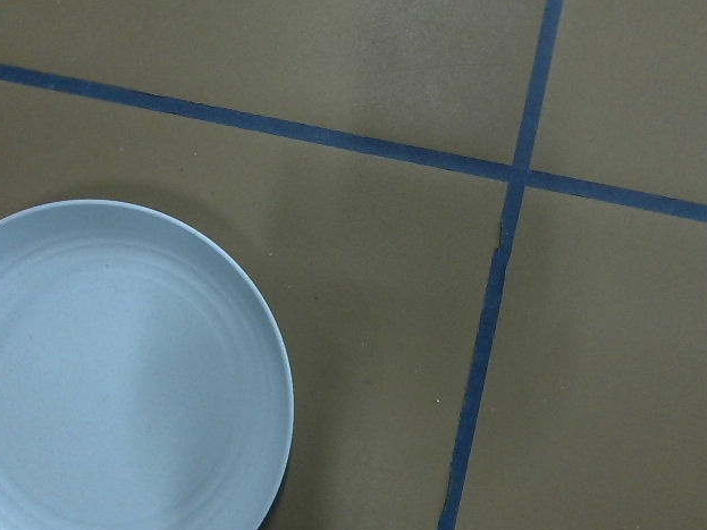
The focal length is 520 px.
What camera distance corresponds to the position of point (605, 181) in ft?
1.033

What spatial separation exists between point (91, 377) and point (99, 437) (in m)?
0.036

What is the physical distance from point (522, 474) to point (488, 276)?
119 mm

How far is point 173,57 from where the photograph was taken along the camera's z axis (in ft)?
1.050

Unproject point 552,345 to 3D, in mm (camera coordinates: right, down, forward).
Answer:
(118, 48, 313)

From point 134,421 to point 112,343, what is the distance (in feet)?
0.158

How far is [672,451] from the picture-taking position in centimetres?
31.1

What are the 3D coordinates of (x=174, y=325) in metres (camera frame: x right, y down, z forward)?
(-0.106, 0.036, 0.311)

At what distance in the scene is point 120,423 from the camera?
310mm

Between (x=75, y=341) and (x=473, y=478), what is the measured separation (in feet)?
0.818

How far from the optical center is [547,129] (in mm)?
316

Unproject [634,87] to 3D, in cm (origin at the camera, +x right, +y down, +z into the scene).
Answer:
(17.0, -10.7, 31.6)

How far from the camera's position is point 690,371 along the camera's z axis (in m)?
0.312

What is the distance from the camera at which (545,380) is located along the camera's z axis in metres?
0.312

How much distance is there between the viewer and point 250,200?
317 millimetres

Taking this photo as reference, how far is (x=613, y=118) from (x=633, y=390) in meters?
0.164

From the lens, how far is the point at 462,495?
0.311 metres

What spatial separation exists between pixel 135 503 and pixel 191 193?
0.187 metres
